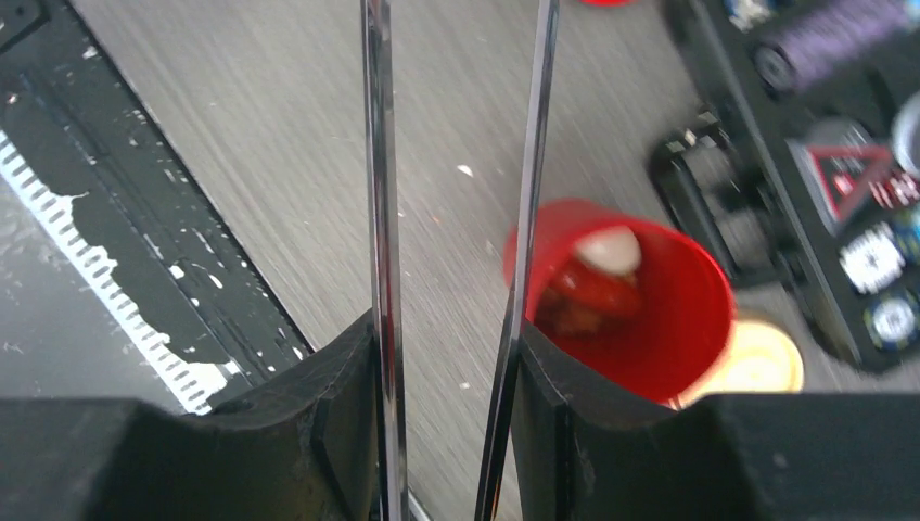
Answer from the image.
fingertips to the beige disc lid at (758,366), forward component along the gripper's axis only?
4.0 in
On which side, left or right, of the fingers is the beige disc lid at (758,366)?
Right
